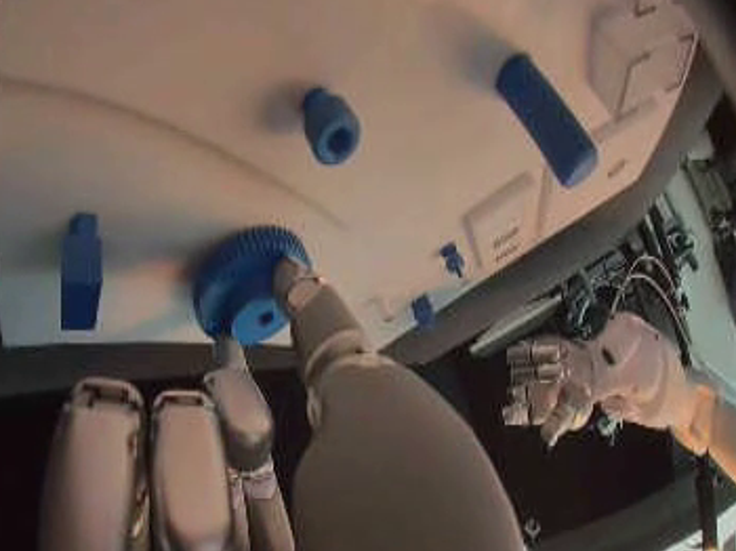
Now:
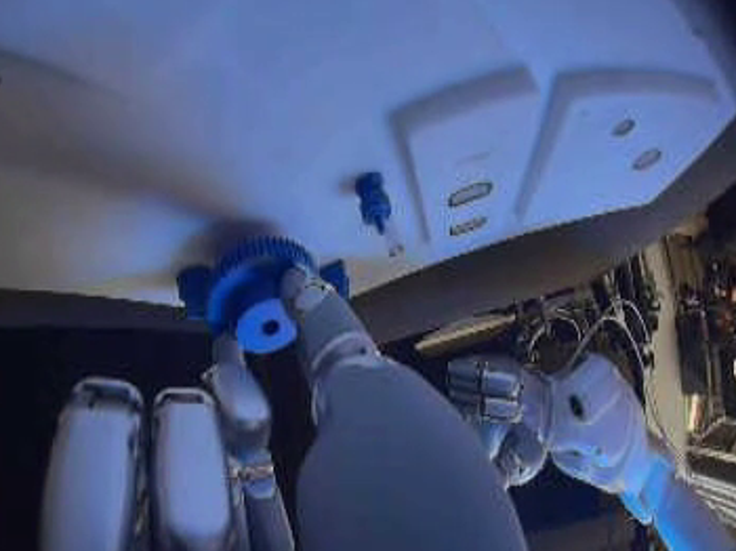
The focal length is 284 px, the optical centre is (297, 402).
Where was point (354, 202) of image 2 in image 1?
[440, 262]
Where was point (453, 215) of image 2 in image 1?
[497, 250]
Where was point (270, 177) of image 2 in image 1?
[400, 259]
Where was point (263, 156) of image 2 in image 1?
[400, 250]
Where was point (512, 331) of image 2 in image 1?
[560, 310]
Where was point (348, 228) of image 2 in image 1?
[433, 274]
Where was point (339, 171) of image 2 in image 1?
[434, 247]
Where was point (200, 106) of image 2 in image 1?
[382, 234]
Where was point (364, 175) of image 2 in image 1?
[445, 246]
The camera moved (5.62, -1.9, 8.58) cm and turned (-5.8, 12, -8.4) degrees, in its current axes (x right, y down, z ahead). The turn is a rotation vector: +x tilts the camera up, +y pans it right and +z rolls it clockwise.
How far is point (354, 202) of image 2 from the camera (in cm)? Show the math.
In image 1: (440, 262)
Lens distortion: too large to triangulate
Depth ≈ 12.5 cm
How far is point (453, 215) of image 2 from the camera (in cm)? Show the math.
In image 1: (497, 250)
Lens distortion: too large to triangulate
Depth ≈ 13.2 cm
